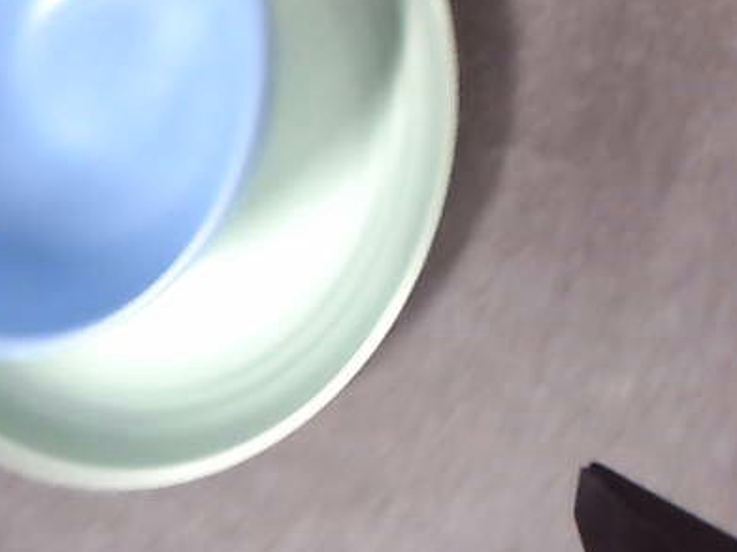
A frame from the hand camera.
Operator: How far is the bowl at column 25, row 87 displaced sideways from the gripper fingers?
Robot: It comes to 7.6 cm to the left.
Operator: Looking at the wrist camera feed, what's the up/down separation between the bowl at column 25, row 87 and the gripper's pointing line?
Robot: Move 3.4 cm up.
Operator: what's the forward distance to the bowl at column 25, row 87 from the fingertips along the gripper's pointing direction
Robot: 17.1 cm from the fingertips.
